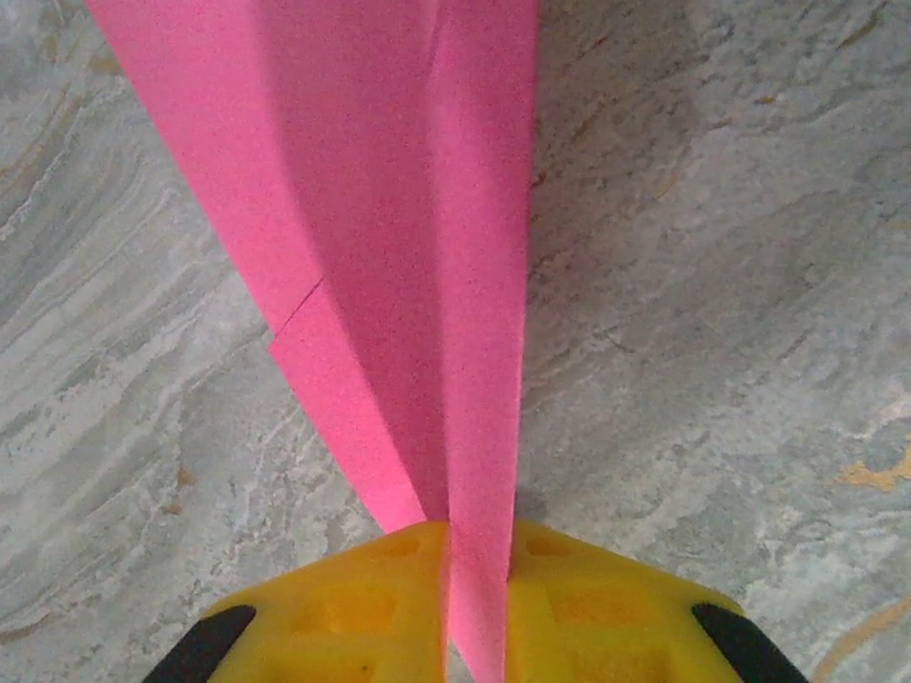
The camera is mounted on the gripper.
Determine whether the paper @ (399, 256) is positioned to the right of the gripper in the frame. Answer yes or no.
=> no
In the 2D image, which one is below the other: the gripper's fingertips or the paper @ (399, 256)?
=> the gripper's fingertips
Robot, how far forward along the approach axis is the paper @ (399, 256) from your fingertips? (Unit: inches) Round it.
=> 1 in
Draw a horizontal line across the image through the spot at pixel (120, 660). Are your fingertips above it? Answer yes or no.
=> yes
